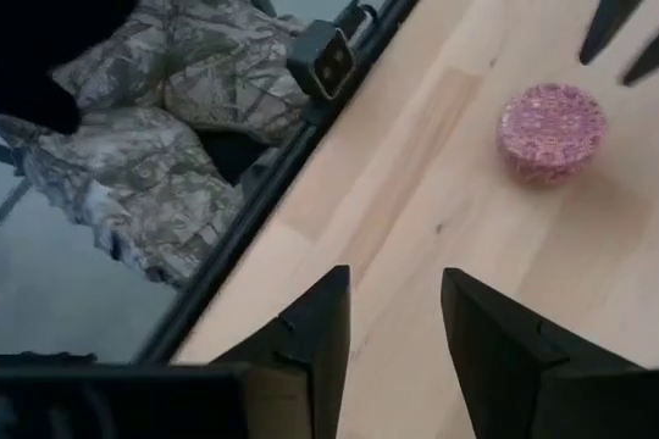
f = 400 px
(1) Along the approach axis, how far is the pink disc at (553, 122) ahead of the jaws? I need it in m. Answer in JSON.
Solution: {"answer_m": 0.169}
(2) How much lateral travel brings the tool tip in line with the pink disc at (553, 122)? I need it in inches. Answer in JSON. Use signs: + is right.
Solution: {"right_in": 4.5}
